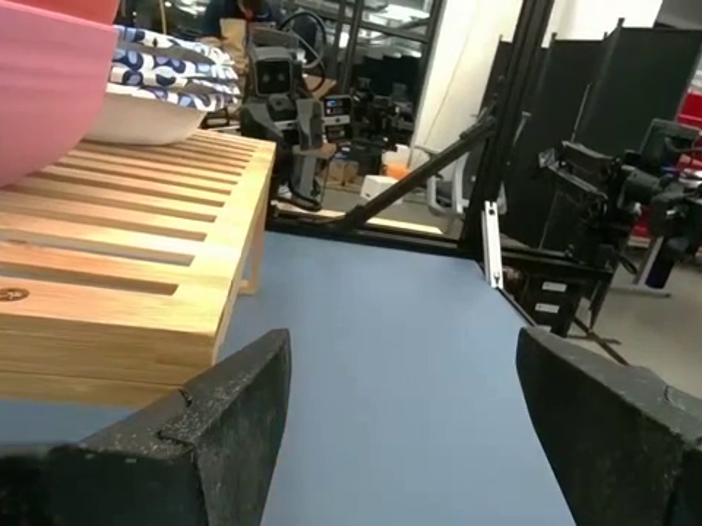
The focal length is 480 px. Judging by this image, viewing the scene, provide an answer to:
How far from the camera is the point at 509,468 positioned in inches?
14.18

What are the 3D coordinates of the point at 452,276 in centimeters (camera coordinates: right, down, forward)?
(16.0, 2.2, 74.4)

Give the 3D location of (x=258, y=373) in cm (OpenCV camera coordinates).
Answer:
(-1.6, 1.9, 8.0)

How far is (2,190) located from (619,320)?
3.254 m

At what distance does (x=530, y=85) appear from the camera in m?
0.711

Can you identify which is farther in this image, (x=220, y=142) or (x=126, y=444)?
(x=220, y=142)

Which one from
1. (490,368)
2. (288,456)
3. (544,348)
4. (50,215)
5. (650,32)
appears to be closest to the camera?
(544,348)

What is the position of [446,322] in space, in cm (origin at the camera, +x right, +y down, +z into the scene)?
(11.8, 7.3, 58.2)

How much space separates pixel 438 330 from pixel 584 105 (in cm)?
314.2

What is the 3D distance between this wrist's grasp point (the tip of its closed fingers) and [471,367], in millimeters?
407

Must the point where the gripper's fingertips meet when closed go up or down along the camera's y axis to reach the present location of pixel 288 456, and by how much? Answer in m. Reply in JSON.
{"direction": "down", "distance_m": 0.114}

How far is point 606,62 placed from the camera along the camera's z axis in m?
2.985

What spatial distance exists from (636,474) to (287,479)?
278 millimetres

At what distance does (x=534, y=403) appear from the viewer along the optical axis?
9.7 centimetres

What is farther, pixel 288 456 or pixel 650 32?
pixel 650 32

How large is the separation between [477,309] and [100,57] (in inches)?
21.55

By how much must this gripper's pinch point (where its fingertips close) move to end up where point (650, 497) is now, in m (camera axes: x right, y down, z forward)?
(0.029, 0.012, -0.045)

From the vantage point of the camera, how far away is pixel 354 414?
1.257 ft

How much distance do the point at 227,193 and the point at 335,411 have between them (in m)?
0.202

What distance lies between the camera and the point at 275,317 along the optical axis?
0.508 m

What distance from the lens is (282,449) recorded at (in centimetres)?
33.3

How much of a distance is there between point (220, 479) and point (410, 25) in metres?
4.891

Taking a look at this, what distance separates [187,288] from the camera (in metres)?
0.155

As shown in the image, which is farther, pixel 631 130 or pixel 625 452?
pixel 631 130

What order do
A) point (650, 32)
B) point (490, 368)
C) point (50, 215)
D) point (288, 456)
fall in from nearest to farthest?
point (50, 215), point (288, 456), point (490, 368), point (650, 32)

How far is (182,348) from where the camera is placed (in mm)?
129

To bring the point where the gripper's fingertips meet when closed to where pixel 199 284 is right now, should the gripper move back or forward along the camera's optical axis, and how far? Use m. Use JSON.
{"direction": "forward", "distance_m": 0.050}
